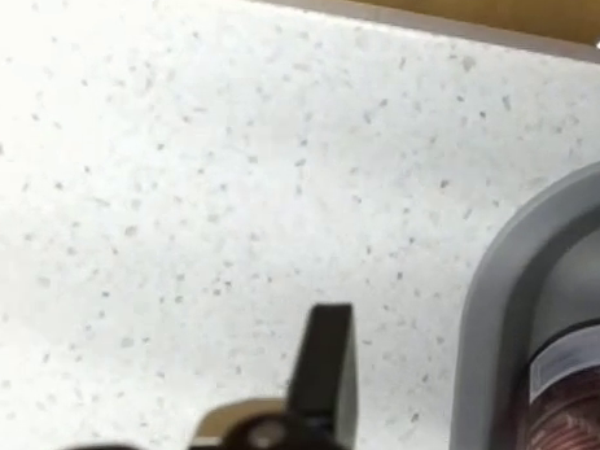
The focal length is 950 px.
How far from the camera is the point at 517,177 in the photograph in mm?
258

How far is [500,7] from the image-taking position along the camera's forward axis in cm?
70.2

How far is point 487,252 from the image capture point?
0.249m

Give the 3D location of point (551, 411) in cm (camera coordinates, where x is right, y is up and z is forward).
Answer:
(6.2, -4.6, 22.6)

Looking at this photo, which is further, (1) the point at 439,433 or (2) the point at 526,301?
(1) the point at 439,433

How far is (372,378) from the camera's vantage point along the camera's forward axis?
28.8 centimetres

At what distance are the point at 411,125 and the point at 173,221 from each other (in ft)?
0.254

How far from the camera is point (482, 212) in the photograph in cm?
26.3

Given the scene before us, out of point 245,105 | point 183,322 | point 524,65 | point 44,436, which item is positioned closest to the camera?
point 524,65

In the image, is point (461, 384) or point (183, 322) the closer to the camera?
point (461, 384)

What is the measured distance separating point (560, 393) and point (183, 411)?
128mm

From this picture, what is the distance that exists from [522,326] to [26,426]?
0.166 m

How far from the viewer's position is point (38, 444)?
324mm

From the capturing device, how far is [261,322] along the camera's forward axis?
11.46 inches

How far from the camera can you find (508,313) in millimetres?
254

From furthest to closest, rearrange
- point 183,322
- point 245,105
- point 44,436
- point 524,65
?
point 44,436 → point 183,322 → point 245,105 → point 524,65

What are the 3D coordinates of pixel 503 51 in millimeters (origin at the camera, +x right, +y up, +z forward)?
(54, 46, 248)

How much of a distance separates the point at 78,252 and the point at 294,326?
0.069 meters

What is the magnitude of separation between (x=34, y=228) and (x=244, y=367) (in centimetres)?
7.5

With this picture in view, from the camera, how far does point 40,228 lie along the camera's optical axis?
29.8 centimetres

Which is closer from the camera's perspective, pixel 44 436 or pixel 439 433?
pixel 439 433

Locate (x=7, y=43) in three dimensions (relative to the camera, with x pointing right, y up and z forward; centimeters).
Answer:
(-8.1, 5.1, 28.1)

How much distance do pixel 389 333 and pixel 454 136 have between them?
2.52 inches
